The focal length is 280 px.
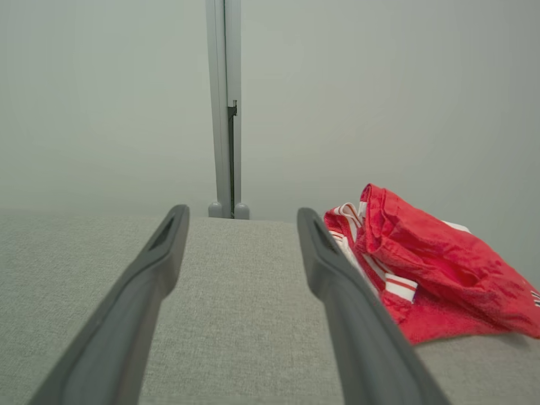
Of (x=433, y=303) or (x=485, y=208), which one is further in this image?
(x=485, y=208)

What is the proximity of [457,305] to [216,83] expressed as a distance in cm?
56.1

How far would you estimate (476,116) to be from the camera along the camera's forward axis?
0.60 m

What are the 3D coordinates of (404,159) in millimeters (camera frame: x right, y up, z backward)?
(303, 99, -647)

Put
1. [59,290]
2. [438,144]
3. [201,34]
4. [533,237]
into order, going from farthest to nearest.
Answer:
1. [533,237]
2. [438,144]
3. [201,34]
4. [59,290]

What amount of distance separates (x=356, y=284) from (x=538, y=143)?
78.4 centimetres

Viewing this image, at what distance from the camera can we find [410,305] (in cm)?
24.9

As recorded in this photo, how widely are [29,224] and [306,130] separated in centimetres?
54.8

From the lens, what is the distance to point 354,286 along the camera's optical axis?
0.249 feet

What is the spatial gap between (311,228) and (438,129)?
2.115 feet

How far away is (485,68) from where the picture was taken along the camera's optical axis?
55.5 cm

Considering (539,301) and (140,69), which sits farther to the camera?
(140,69)

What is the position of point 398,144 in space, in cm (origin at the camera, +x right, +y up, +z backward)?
(28.5, 12.9, -63.4)

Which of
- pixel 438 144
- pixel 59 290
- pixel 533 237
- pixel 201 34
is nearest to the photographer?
pixel 59 290

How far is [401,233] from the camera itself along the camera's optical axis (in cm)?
26.1

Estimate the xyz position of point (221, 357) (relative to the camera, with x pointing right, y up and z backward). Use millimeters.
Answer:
(-39, -123, -217)

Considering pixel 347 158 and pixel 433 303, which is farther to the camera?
pixel 347 158

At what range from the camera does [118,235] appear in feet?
1.20

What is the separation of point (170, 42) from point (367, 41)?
1.304 ft

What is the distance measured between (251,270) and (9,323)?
23.5cm

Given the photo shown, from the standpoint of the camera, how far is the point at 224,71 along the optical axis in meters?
0.58

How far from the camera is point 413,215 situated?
316 millimetres

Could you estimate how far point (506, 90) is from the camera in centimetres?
57.1
